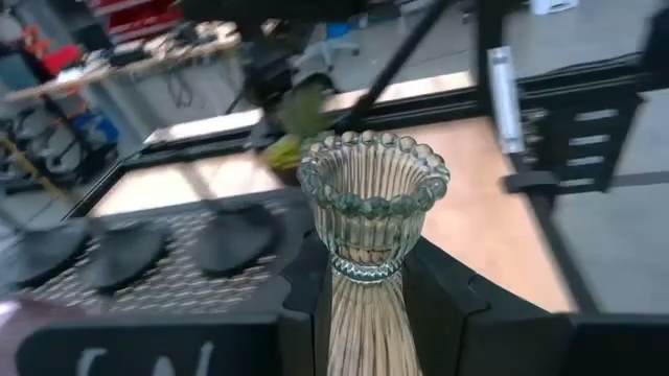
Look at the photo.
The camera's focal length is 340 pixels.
The surface at (38, 90) lies at roughly 209 centimeters from the camera.
Looking through the camera, the surface at (293, 116) is about 47 centimeters away.
Between the surface at (27, 188) and the surface at (300, 313), the nearer to the camera turns out to be the surface at (300, 313).
Between the surface at (218, 281) and the surface at (16, 214), the one that lies farther from the camera is the surface at (16, 214).
